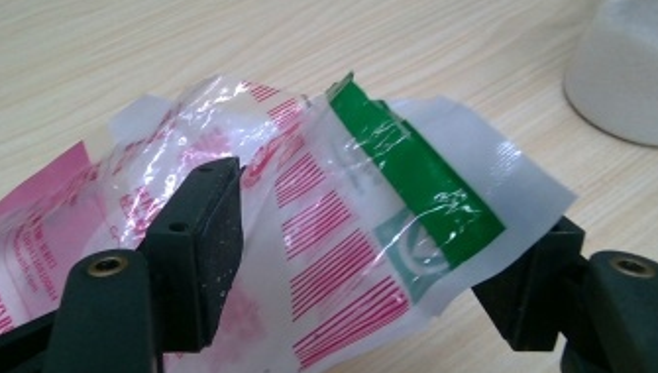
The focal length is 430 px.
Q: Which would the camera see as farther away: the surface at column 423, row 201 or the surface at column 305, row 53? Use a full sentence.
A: Looking at the surface at column 423, row 201 and the surface at column 305, row 53, the one further back is the surface at column 305, row 53.
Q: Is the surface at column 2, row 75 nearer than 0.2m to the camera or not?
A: no
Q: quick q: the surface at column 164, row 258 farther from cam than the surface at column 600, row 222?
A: no
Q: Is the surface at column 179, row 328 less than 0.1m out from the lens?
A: yes
